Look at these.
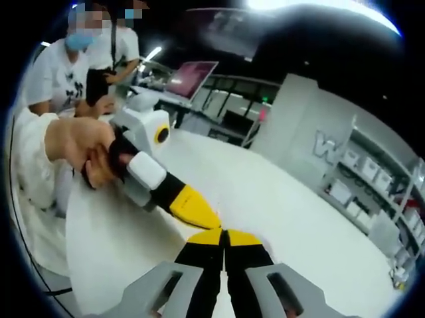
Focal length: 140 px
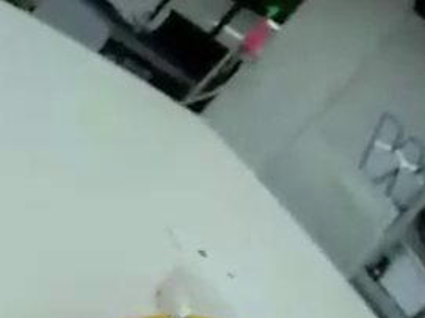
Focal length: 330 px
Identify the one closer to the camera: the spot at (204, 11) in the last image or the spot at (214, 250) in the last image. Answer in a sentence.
The spot at (214, 250) in the last image sits closer.
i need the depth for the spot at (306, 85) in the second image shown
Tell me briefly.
Approximately 2.47 m.
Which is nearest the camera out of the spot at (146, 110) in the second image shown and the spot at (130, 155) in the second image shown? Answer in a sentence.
The spot at (130, 155) in the second image shown is closer to the camera.
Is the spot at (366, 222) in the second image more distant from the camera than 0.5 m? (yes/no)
Yes.
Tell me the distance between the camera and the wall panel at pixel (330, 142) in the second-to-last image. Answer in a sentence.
It's 2.07 m away.
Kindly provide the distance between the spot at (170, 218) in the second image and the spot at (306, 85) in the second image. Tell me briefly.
Close to 2.39 m.
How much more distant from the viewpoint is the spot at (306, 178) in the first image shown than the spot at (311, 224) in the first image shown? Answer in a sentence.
Depth difference is 1.98 m.
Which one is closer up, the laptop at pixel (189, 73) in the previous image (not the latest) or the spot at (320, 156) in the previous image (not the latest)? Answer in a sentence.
I'd say the laptop at pixel (189, 73) in the previous image (not the latest).
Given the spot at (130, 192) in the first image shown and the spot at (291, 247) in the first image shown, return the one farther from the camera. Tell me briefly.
The spot at (291, 247) in the first image shown.
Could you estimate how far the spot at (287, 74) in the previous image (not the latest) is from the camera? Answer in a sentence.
That's 2.46 m.
